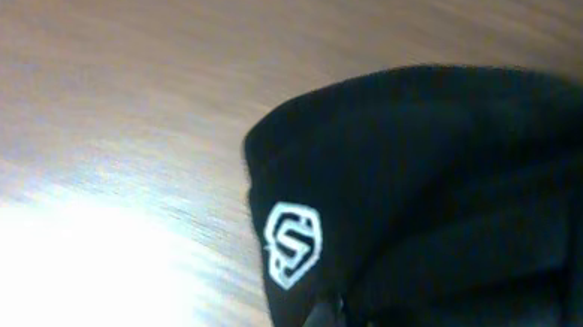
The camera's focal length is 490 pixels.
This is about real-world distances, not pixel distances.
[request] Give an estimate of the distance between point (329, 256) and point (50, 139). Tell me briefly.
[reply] They're about 20.4 centimetres apart.
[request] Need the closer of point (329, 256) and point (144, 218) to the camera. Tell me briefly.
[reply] That's point (329, 256).
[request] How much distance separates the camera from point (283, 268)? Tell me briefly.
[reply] I'd say 10.4 centimetres.
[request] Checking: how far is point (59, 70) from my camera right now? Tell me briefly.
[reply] Looks like 25.4 centimetres.
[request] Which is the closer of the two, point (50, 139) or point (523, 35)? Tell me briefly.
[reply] I'd say point (523, 35).
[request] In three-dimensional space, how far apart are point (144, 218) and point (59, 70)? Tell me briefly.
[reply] About 8.8 centimetres apart.
